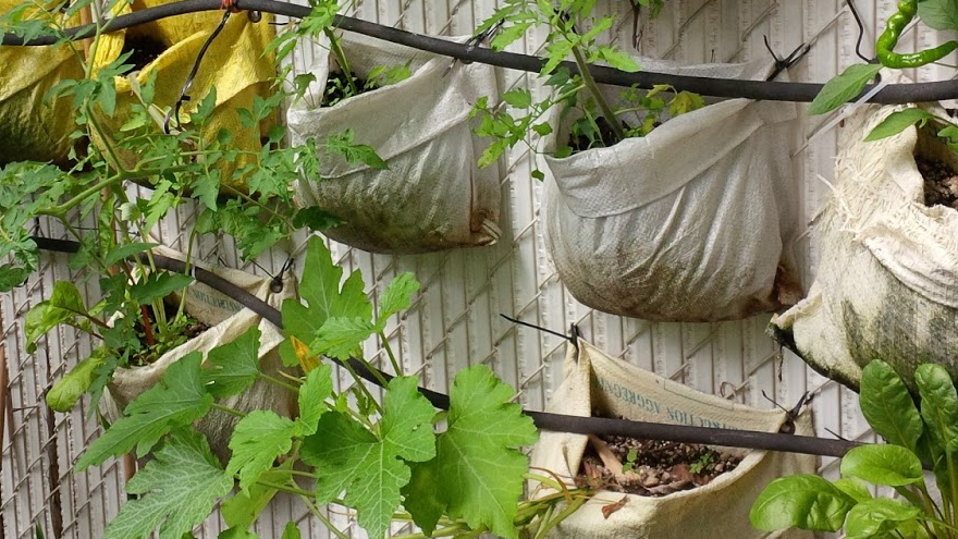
larger camera distance the large lobed leaf located at (480, 454) or the black plastic tubing located at (695, 437) - The black plastic tubing.
larger camera distance pixel (870, 249) or pixel (474, 344) - Pixel (474, 344).
3D dist the black plastic tubing located at (695, 437) to pixel (870, 249) - 0.38 metres.
distance from pixel (474, 344) to the large lobed leaf located at (480, 454) - 0.57 metres.
distance camera to pixel (180, 432) - 1.75 metres.
line length pixel (180, 432) to pixel (329, 197) - 0.38 metres.
pixel (329, 197) camera depth - 1.99 metres.
